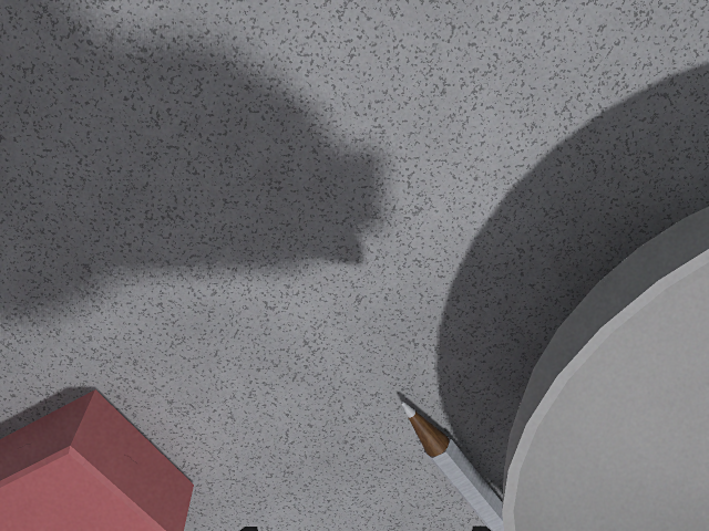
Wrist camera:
Query: From the camera's point of view, which is nearer: the pencil at (458, 470) or the surface at (532, 451)?
Result: surface at (532, 451)
Query: Can you tell how far the block at (89, 475) is from the camera in metres? Digits only.
Result: 0.21
Query: Depth reading at the surface at (676, 92) in metres? Digits only.
Result: 0.18
Query: From the viewpoint of this shot, is the surface at (254, 104) under 0.09 metres away?
Result: no
Query: What is the distance between the surface at (254, 104) and the pencil at (458, 470), measured point to point in metres? Digits only.
Result: 0.14
Query: Distance from the block at (89, 475) to the surface at (506, 322) in metres? Digits only.
Result: 0.14
